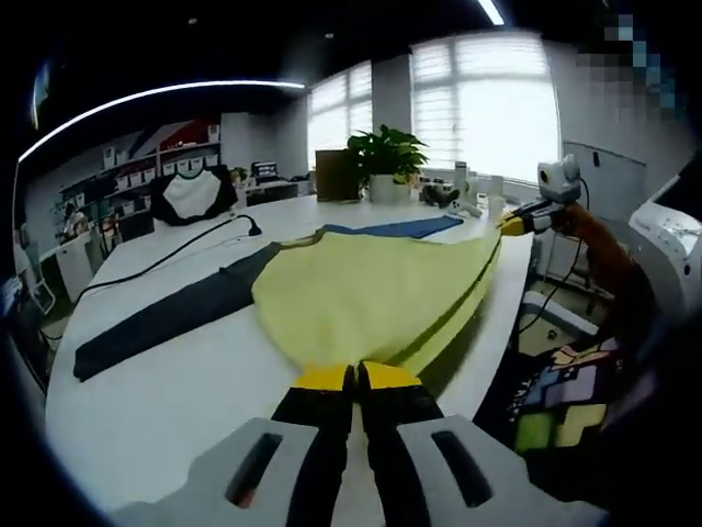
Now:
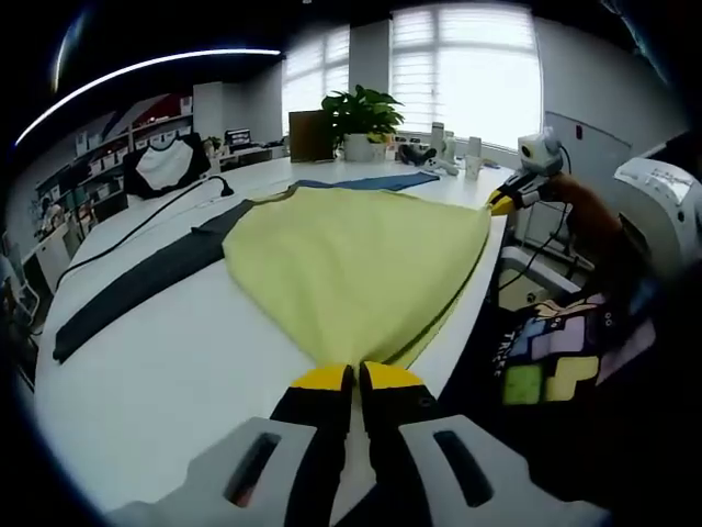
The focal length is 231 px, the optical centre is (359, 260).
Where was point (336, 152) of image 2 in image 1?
[361, 191]
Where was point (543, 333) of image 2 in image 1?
[557, 382]
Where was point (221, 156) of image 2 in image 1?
[247, 187]
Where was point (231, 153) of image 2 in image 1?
[258, 184]
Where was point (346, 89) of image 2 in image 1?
[370, 126]
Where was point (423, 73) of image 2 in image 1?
[444, 108]
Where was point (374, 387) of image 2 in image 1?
on the gripper
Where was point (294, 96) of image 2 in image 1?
[319, 130]
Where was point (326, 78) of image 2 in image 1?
[350, 113]
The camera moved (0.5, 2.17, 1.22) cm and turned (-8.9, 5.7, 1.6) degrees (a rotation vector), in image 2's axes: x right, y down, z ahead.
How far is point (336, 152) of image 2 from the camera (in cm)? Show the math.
Match in image 1: (361, 191)
Lens distortion: too large to triangulate
Depth ≈ 107.5 cm
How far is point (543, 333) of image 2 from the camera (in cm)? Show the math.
Match in image 1: (557, 382)
Lens distortion: too large to triangulate
Depth ≈ 16.7 cm
